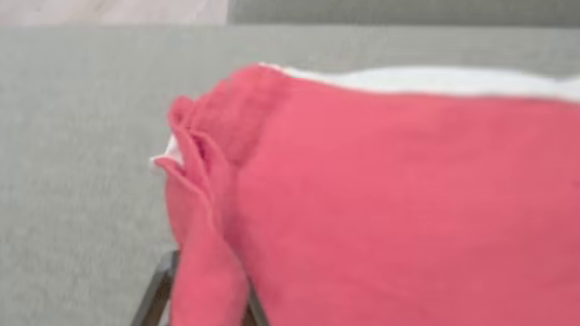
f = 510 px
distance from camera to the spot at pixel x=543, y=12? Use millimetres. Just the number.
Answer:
385
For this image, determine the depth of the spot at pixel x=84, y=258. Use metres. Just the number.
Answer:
0.179
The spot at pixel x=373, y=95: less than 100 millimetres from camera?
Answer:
no
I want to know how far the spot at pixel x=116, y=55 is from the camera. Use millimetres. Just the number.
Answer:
285
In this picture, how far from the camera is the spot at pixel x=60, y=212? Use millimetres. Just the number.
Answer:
198
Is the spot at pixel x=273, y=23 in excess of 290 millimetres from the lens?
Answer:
yes
